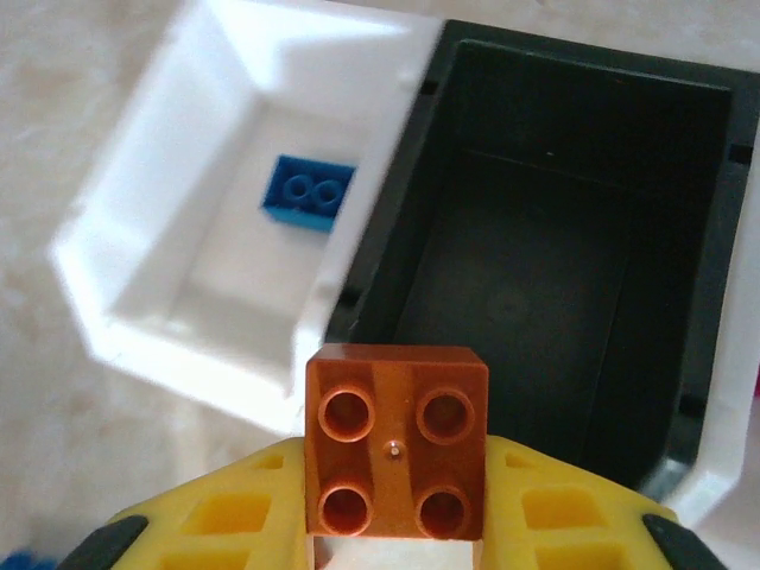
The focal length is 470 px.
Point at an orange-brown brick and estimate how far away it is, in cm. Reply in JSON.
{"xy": [396, 404], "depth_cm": 7.6}
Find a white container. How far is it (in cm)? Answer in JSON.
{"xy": [226, 226], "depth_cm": 26.8}
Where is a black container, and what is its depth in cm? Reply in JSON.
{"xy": [570, 238], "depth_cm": 23.5}
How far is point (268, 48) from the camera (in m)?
0.231
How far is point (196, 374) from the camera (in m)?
0.206
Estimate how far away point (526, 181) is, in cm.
24.7
